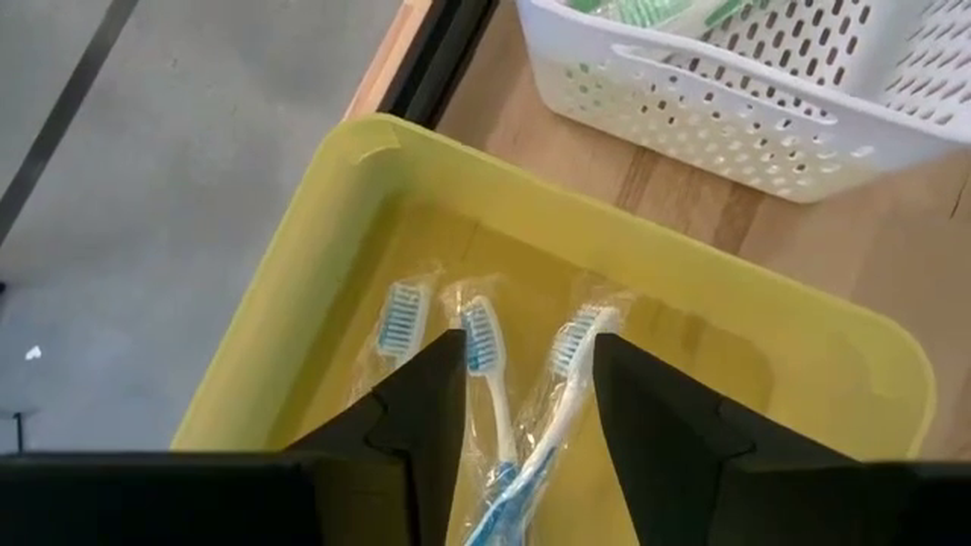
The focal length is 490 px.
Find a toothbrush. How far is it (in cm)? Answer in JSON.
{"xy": [410, 296], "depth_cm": 19.8}
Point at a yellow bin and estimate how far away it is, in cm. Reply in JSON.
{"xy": [405, 199], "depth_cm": 20.7}
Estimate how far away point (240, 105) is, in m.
1.207
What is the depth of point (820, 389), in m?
0.166
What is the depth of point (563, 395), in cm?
17.8
